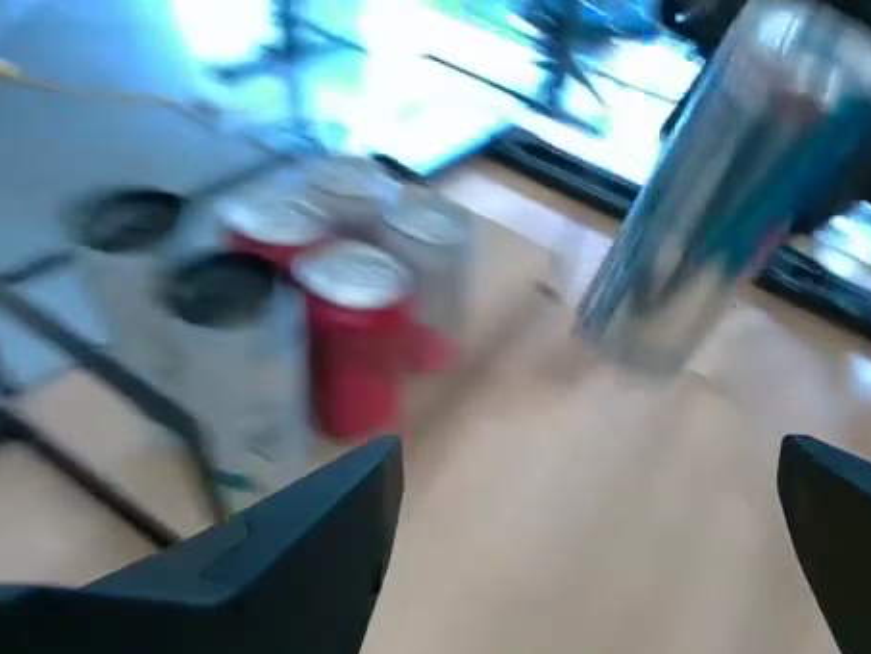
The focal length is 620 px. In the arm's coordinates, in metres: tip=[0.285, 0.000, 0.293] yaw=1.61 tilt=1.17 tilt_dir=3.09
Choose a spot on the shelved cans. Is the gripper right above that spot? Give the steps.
Shelved cans: pixel (320, 308)
Where the gripper would land: below the picture
Offset right in the picture ≈ -0.091 m
Offset up in the picture ≈ 0.189 m
Picture right, in the arm's axes = (cos(yaw), sin(yaw)) = (cos(1.61), sin(1.61)) = (-0.039, 0.999)
Picture up, in the arm's axes = (-sin(yaw), cos(yaw)) = (-0.999, -0.039)
Move = offset right * picture right + offset up * picture up = -0.091 * (-0.039, 0.999) + 0.189 * (-0.999, -0.039) = (-0.185, -0.098) m
Target = tip + move = (0.285, 0.000) + (-0.185, -0.098) = (0.100, -0.098) m
Length of the move = sqrt((-0.185)^2 + (-0.098)^2) = 0.209 m
Lined up (within 0.02 m)? 0.209 >= 0.02, so no
